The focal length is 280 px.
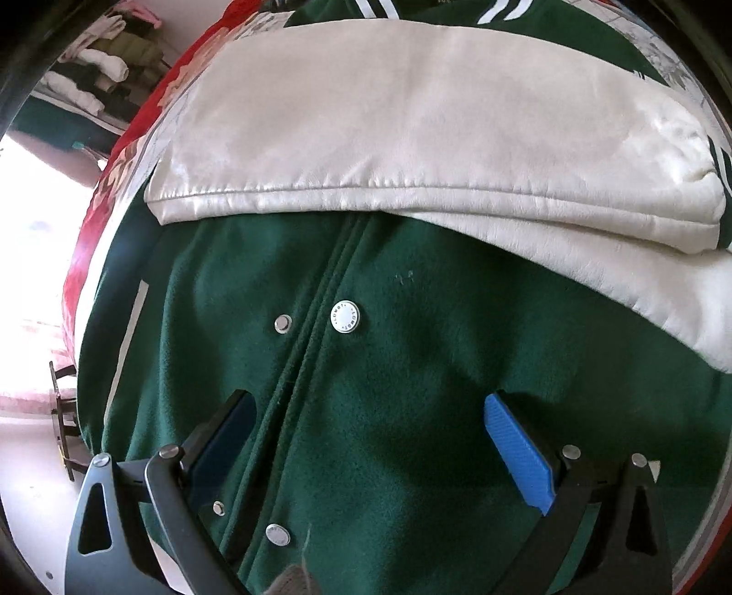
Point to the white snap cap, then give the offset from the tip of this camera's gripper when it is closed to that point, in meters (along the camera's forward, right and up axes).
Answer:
(345,317), offset (-0.011, -0.010, 0.031)

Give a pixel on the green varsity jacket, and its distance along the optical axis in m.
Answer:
[411,434], 0.100 m

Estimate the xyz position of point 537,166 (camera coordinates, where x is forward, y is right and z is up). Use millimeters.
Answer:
(96, 74, 62)

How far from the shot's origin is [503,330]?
4.05 inches

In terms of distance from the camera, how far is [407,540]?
3.33 inches

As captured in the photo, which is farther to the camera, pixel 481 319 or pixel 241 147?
pixel 241 147

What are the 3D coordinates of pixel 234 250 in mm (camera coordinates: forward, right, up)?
(153, -81, 35)

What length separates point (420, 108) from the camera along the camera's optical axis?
0.399ft

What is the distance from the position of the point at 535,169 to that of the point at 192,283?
0.203 metres

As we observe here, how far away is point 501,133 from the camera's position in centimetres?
10.4

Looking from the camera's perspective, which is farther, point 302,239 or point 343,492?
point 302,239

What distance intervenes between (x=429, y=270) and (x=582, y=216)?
0.071 m

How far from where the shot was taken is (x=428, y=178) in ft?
0.372

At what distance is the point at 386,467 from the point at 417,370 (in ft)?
0.134

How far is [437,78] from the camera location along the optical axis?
12.4 cm

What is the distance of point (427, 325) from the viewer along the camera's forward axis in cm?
11.0

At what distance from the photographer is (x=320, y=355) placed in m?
0.119

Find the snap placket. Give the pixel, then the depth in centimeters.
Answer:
[320, 320], 12.2 centimeters

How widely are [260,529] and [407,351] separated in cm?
11.5
